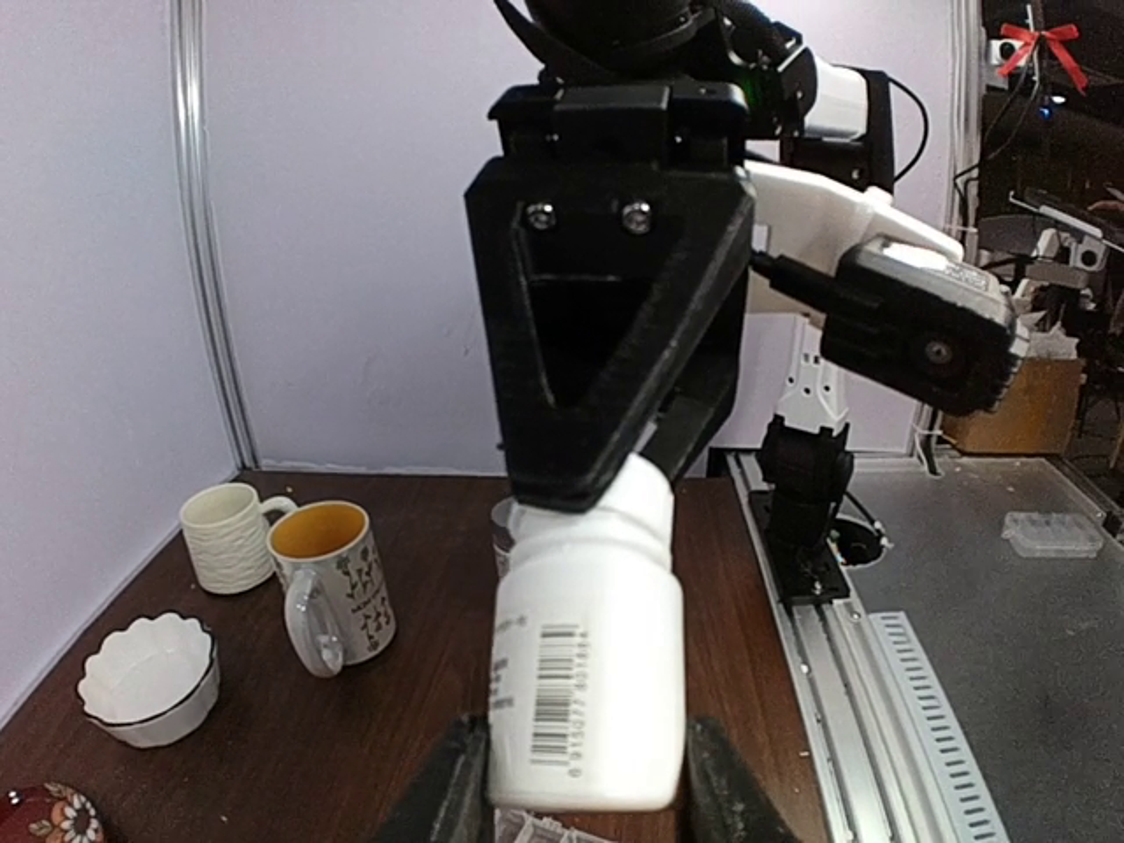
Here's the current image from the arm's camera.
**Question:** Width across the large white bottle seen at (587,710), please. [meters] Leave out the unit.
**Answer:** 0.029

**Question:** At what distance from the camera does the large white bottle seen at (587,710) appear (meters)? Leave out the unit.
**Answer:** 0.075

